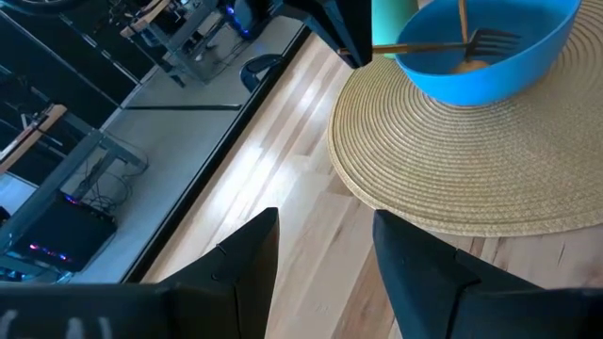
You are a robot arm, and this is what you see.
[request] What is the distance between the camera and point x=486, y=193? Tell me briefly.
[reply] Around 25.4 cm.
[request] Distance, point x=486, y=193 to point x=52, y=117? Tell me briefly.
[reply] About 319.2 cm.
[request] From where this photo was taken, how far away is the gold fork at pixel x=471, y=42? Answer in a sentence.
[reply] It's roughly 31.2 cm from the lens.
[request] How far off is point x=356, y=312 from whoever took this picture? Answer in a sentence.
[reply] Its depth is about 25.7 cm.
